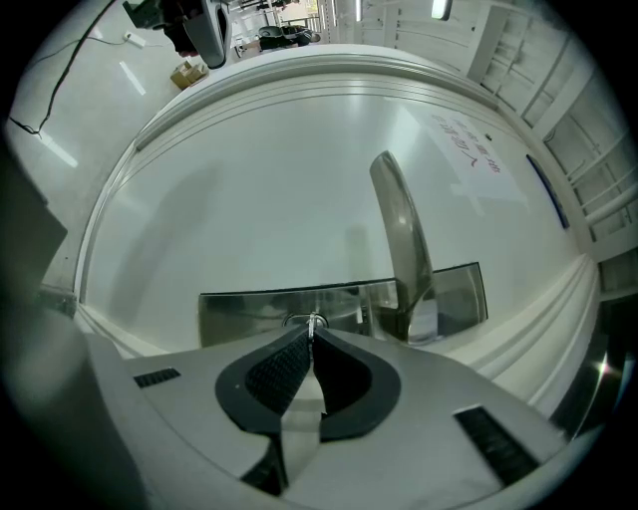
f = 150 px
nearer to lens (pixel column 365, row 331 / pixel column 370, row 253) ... pixel column 365, row 331
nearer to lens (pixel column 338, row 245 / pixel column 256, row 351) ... pixel column 256, row 351
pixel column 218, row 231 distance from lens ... 17.5 centimetres
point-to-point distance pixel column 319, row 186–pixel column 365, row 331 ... 16.9 centimetres
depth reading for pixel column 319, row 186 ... 17.9 centimetres
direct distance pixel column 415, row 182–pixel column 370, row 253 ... 12.4 centimetres
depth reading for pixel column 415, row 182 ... 17.1 centimetres
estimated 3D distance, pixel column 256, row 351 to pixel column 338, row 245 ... 12.0 centimetres
